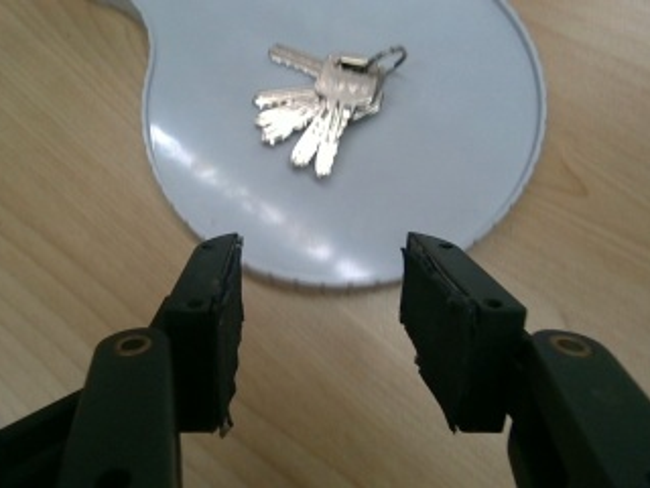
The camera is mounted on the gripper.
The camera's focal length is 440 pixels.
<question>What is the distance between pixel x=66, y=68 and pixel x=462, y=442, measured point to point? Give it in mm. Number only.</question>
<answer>242</answer>
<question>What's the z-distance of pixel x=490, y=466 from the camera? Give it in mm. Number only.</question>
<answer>162</answer>
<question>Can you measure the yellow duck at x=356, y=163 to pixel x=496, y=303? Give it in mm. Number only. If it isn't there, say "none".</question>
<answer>none</answer>
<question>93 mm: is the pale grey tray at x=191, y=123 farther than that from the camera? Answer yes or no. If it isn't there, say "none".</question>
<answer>Yes</answer>
